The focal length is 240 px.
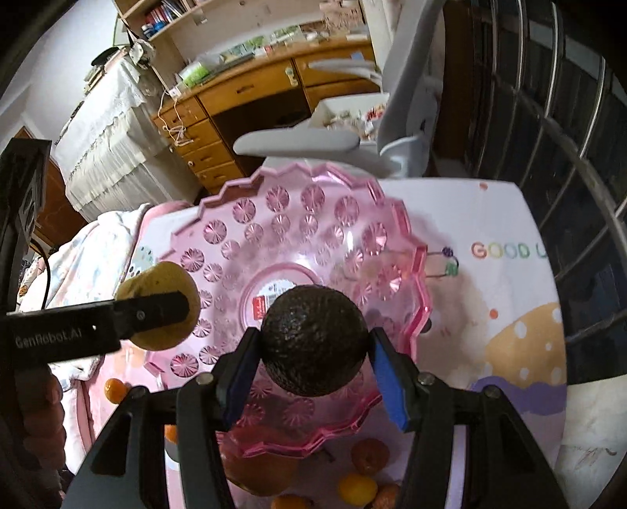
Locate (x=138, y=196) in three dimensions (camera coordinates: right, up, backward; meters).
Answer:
(-1.241, 0.514, -1.291)

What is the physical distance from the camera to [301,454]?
4.56 inches

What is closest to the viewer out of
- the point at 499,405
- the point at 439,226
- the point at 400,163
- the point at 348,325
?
the point at 499,405

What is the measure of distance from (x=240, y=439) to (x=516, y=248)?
325mm

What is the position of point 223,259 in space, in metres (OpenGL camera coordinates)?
(-0.109, 0.012, -0.270)

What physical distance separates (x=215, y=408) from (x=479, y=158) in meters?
0.863

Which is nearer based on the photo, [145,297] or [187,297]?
[145,297]

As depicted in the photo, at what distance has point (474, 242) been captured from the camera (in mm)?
221

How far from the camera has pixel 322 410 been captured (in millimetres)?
144

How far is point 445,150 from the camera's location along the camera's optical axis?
27.14 inches

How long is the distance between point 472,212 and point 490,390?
24.5 centimetres

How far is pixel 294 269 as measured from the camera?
0.863ft

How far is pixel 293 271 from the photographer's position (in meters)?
0.262

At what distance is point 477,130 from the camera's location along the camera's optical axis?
0.532 metres

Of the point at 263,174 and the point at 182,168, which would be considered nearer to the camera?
the point at 263,174

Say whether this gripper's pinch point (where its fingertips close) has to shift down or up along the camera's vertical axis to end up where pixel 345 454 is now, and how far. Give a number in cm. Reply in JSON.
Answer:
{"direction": "down", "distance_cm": 12.7}

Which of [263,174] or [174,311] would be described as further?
[263,174]

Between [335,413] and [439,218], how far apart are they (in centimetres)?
22.9

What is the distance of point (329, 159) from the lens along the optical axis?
1.245 ft

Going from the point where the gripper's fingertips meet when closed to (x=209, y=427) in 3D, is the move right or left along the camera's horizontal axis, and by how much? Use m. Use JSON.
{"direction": "left", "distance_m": 0.031}

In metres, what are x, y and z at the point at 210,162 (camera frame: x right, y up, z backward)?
(-0.614, 0.630, -1.212)

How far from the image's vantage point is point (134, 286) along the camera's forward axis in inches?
4.98

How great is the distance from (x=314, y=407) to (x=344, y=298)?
3.68 inches

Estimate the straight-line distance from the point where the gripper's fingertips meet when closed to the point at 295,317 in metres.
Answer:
0.031

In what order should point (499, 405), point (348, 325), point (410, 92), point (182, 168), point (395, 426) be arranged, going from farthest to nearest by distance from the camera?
point (182, 168) > point (410, 92) > point (395, 426) > point (348, 325) > point (499, 405)

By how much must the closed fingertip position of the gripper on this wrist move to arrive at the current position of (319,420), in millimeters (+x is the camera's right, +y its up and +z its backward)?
(2, -63, -6)

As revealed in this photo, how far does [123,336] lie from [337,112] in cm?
86.5
